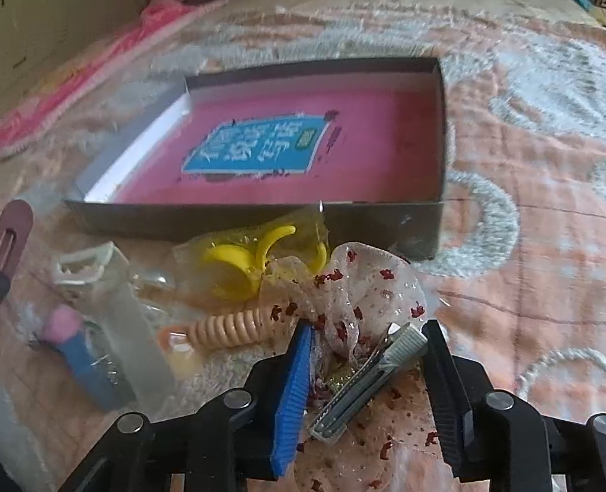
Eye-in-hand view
1. From this vantage point, how far off is the spot at (80, 254) (millimetres)? Digits only.
235
2. Need to know the nearer one: the spot at (445, 31) or the spot at (389, 318).
spot at (389, 318)
3. What depth would a depth sensor at the camera report for the spot at (139, 242) (millimetres)? Digits only.
263
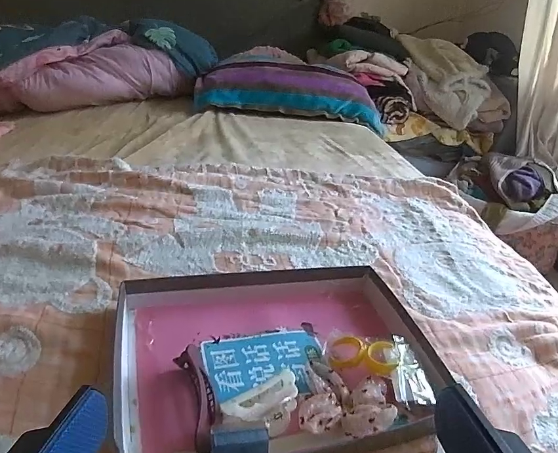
4. From this vantage point, how far off is the spot at (385, 314) (millimetres)? Digits only.
458
5. Need to know the nearer one: the spot at (248, 99) or the spot at (248, 450).
spot at (248, 450)
6. What depth would a depth sensor at the camera report for the spot at (63, 442) (millimetres)? Digits only.
75
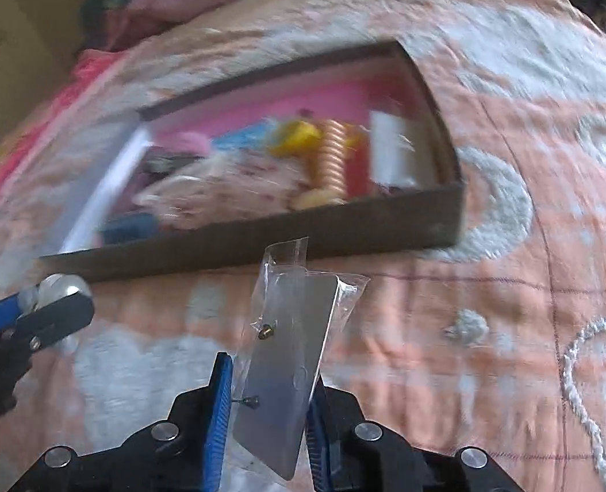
7. From this vantage point, how far off is the spot at (200, 414) (millimetres)? Digits only.
77
8. Need to know the nearer one: the spot at (386, 256) or the spot at (379, 92).
spot at (386, 256)
9. What depth would a depth sensor at the camera report for the spot at (524, 243) (millimetres)? Digits only.
161
